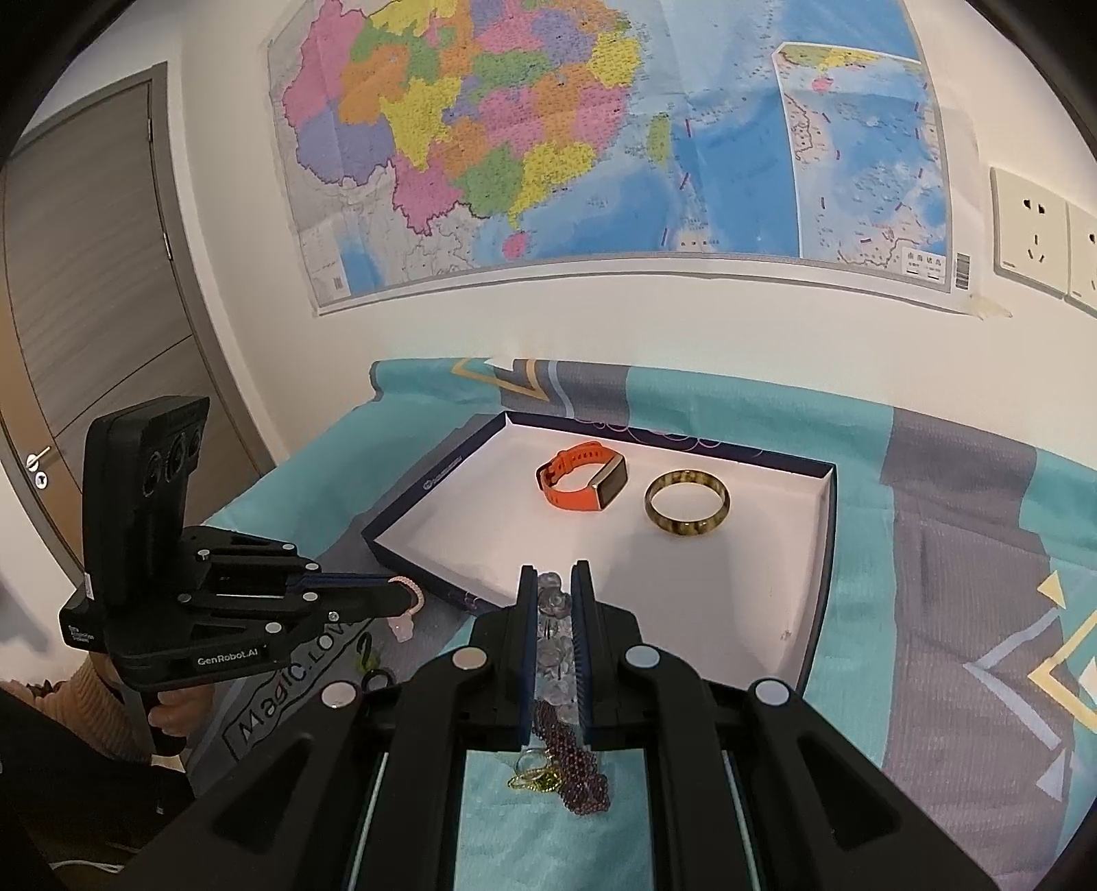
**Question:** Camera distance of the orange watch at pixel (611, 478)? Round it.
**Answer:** The depth is 30 centimeters.

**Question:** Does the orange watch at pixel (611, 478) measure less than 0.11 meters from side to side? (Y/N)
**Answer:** Y

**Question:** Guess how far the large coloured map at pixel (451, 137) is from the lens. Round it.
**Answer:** I'd say 34 centimeters.

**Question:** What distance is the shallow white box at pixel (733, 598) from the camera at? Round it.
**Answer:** That's 22 centimeters.

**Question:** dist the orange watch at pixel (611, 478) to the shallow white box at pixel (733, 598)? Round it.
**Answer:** The distance is about 12 centimeters.

